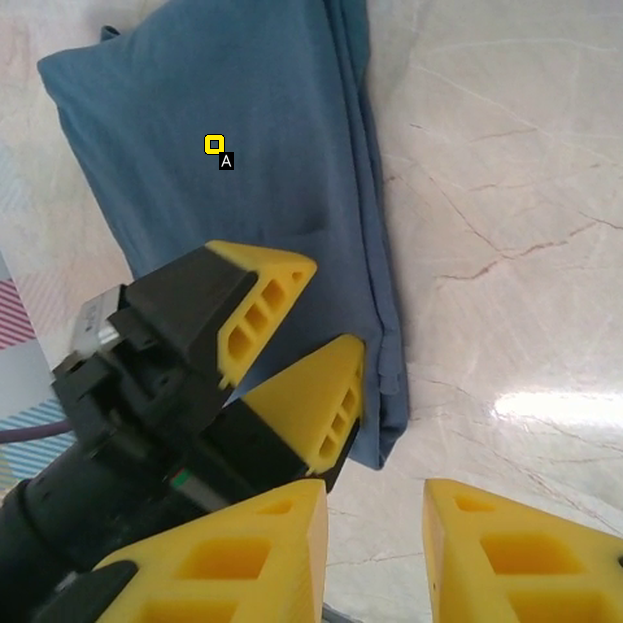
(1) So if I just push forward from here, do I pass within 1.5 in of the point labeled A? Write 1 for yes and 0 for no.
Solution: 0
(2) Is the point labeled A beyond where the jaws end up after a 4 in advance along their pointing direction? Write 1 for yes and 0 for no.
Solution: 1
